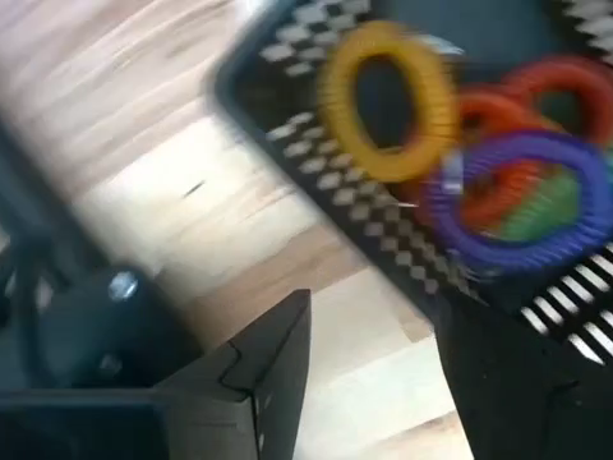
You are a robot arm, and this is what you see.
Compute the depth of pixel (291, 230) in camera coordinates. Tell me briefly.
The camera sees pixel (291, 230) at a depth of 17.9cm.
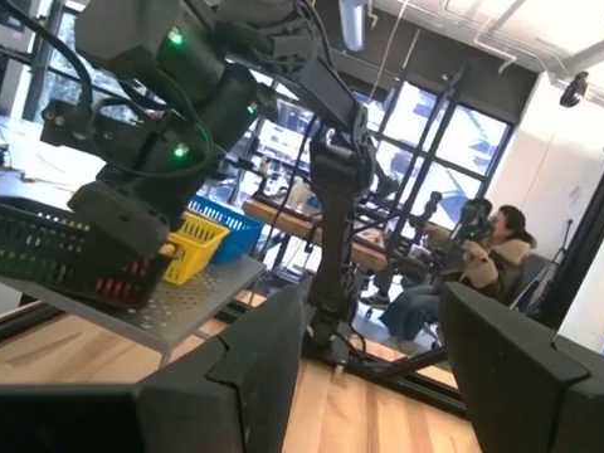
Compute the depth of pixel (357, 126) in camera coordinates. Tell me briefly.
The camera sees pixel (357, 126) at a depth of 49.5cm.
